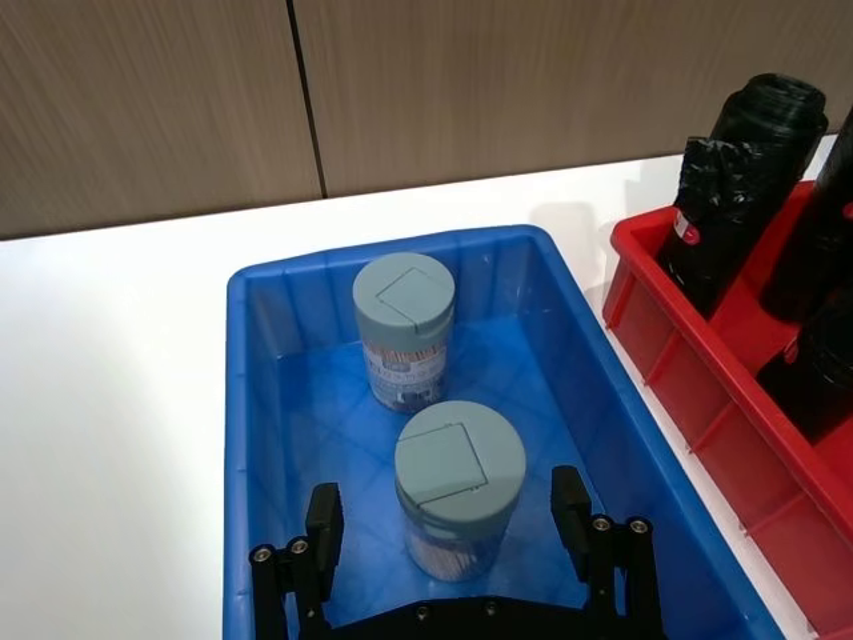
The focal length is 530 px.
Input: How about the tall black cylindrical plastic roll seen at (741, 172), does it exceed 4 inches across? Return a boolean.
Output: false
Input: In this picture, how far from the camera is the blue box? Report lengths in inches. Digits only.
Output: 12.9
